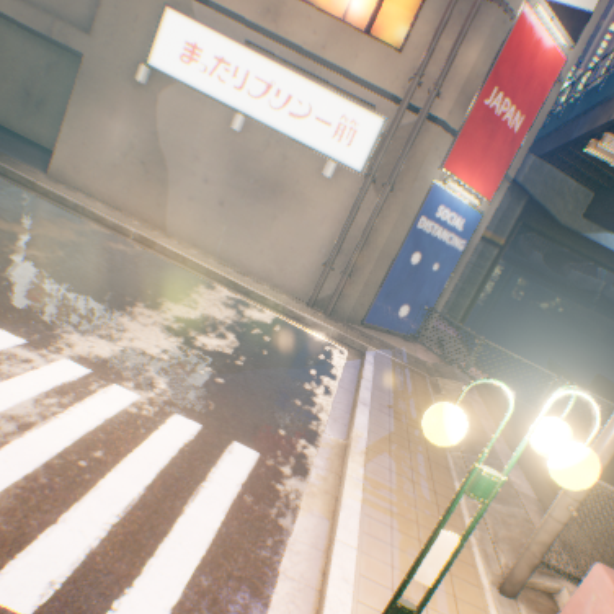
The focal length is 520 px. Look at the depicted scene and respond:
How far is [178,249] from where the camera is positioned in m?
14.1

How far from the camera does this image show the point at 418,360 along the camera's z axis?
14517 millimetres

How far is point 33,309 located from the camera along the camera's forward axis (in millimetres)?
7277

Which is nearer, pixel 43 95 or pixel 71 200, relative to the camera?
pixel 71 200

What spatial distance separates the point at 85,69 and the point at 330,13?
6.60m

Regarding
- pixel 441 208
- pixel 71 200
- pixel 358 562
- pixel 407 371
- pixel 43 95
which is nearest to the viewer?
pixel 358 562

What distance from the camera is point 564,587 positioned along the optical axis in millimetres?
5190

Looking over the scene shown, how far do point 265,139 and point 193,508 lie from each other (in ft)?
38.2

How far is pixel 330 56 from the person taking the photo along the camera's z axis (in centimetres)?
1402

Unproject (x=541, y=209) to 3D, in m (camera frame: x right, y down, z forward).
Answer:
(12.36, -4.98, 27.26)

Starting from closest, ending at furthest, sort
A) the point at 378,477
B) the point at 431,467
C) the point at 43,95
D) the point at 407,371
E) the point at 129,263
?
1. the point at 378,477
2. the point at 431,467
3. the point at 129,263
4. the point at 407,371
5. the point at 43,95

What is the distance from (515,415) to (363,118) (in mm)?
8447

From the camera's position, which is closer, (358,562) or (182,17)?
(358,562)

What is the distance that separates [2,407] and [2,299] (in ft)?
8.77

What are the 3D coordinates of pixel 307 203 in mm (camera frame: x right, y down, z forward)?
(79, -2724, 14588)

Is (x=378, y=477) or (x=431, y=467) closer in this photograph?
(x=378, y=477)

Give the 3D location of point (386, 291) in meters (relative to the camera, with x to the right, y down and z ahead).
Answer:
(2.34, -0.38, 15.15)

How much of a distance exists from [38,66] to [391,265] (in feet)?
47.4

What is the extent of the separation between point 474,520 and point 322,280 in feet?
37.3

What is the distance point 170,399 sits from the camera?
6.49 m

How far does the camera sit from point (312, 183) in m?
14.5

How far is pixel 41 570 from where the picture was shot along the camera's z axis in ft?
11.3

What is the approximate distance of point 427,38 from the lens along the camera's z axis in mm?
13613
